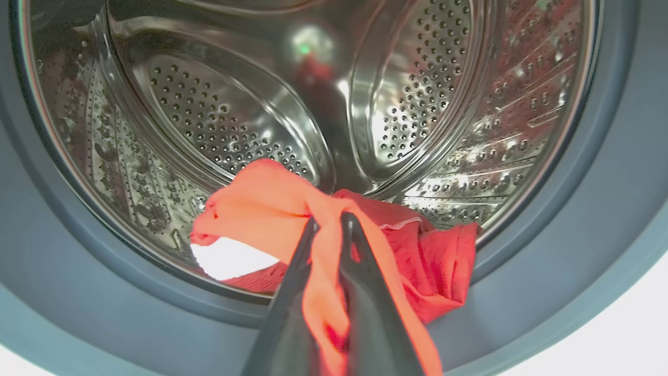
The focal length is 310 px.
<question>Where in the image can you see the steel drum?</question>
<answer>(222, 117)</answer>
